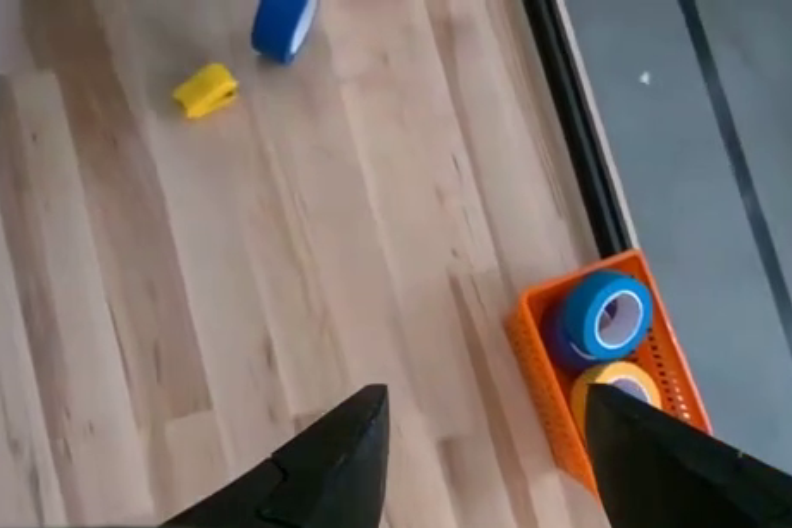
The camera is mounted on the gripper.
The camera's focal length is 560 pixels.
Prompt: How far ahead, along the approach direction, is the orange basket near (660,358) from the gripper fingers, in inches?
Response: 11.4 inches

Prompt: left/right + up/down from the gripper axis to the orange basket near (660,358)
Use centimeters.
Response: 15.2 centimeters to the right, then 12.7 centimeters down

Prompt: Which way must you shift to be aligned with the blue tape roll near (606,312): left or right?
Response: Right

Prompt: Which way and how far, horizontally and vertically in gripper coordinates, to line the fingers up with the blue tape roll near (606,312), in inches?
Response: 4.2 inches to the right, then 3.5 inches down

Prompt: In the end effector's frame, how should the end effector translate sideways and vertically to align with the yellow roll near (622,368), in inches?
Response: 4.5 inches to the right, then 4.9 inches down

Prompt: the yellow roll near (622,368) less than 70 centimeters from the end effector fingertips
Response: Yes

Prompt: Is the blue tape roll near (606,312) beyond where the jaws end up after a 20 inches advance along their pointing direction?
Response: No

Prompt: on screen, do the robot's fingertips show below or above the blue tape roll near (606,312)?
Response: Below

